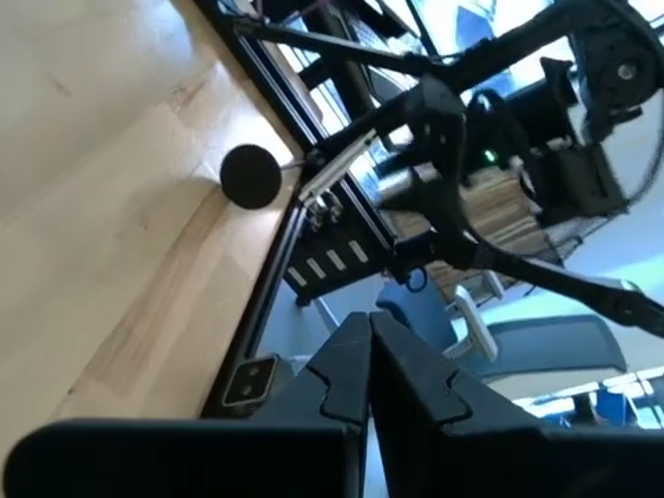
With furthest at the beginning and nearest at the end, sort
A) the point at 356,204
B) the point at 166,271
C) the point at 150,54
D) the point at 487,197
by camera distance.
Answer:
the point at 487,197
the point at 356,204
the point at 150,54
the point at 166,271

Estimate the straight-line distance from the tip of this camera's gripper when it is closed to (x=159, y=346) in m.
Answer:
0.270

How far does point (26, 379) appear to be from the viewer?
0.249 meters

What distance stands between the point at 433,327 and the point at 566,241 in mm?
2268

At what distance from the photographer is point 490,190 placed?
3438mm

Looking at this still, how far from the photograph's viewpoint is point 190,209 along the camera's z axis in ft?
1.392

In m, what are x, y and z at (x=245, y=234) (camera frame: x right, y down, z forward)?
(-0.094, -0.016, 0.486)

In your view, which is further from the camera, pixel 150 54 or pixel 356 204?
pixel 356 204

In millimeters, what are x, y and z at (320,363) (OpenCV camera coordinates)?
(-2, 19, 76)

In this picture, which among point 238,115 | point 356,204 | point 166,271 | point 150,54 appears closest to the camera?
point 166,271

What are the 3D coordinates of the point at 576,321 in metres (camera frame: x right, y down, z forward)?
(0.972, 0.290, 1.789)

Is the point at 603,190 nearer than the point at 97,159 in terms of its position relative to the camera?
No

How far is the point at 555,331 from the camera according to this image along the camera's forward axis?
5.697 feet

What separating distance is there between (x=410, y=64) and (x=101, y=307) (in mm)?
489

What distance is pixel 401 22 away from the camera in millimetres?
1236

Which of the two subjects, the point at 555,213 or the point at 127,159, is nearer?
the point at 127,159

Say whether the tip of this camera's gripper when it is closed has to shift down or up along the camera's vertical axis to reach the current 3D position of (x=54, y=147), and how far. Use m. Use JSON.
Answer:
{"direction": "up", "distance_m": 0.095}

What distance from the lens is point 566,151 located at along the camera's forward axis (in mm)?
401

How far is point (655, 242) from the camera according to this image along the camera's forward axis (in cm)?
302.6

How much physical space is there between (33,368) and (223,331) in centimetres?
16.4

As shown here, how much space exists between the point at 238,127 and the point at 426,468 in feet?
1.794

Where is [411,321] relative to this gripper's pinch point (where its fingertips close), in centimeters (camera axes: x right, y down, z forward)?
(27.5, 24.0, 149.5)

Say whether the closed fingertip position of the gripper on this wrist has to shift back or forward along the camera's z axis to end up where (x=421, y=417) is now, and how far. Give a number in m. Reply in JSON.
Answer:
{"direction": "back", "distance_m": 0.046}

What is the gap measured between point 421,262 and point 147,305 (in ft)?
1.806

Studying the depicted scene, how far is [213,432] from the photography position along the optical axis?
0.034 m

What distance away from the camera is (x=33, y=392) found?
250mm

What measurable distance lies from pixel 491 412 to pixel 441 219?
38.6cm
